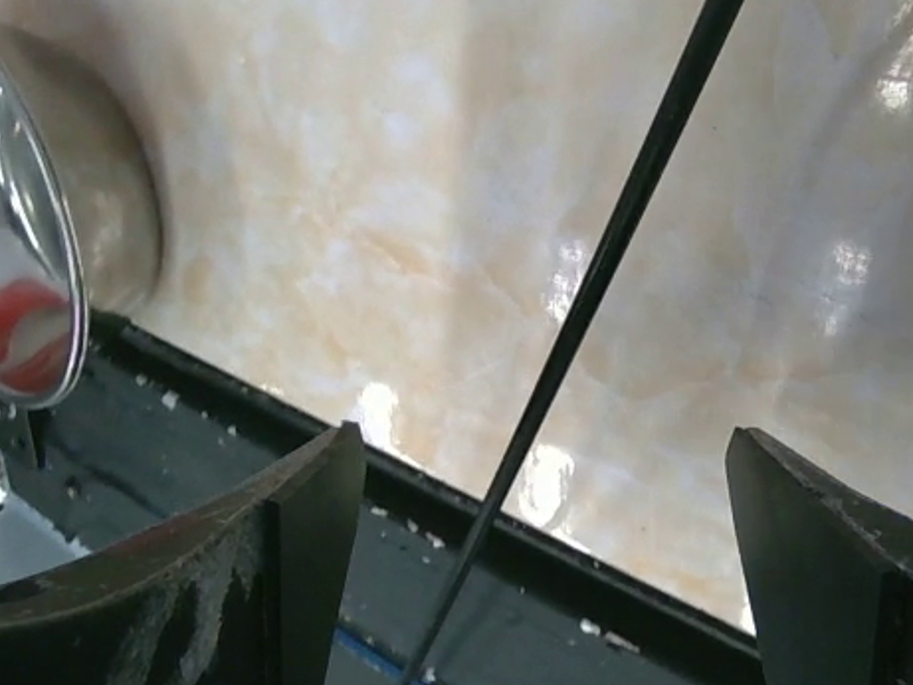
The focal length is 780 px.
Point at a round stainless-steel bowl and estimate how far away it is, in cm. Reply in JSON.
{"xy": [18, 212], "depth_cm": 30.1}
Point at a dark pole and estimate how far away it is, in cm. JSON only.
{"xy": [638, 195], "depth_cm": 16.5}
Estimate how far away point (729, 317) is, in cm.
16.2
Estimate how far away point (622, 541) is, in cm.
19.7
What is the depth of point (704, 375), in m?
0.170
